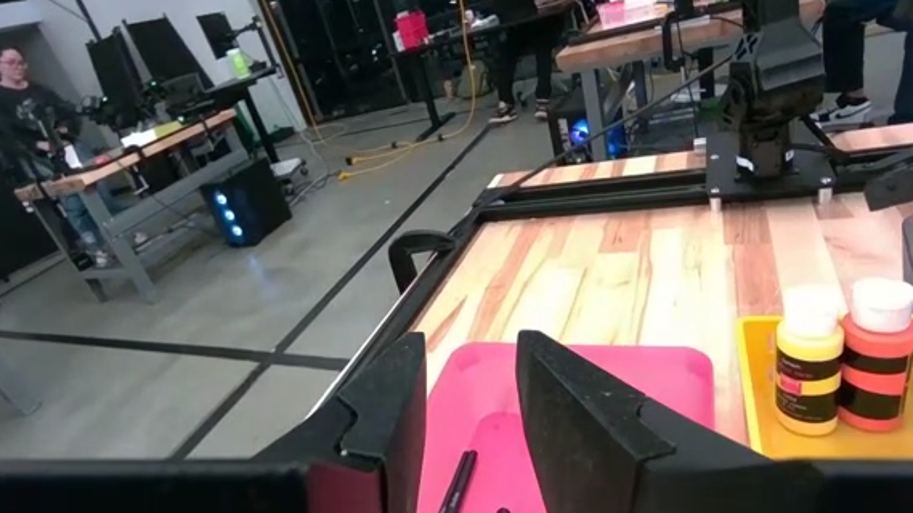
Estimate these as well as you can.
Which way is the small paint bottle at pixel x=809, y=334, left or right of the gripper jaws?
Right.

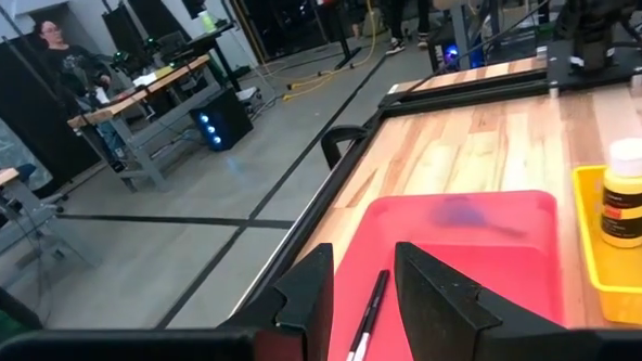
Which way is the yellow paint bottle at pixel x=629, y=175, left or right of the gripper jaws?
Right.

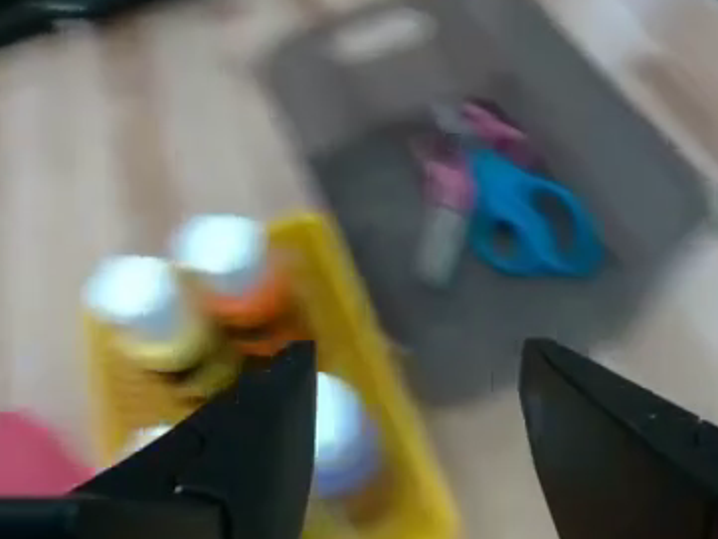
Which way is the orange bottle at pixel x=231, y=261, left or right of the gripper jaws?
Left.

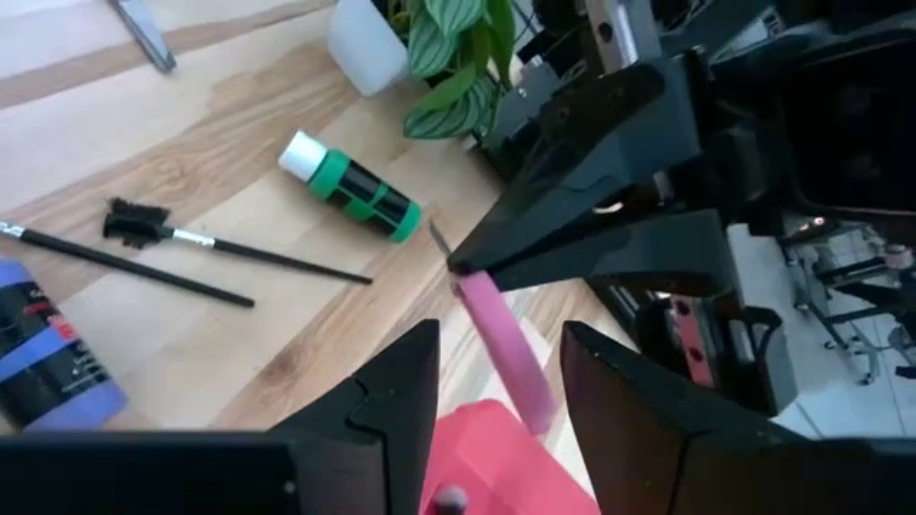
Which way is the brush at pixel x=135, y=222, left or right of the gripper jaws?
Left.

